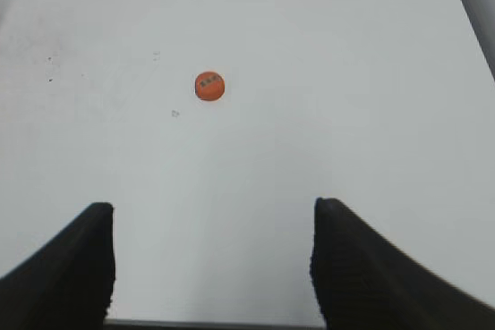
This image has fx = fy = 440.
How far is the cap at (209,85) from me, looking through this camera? 41.3 cm
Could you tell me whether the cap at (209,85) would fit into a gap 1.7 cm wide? no
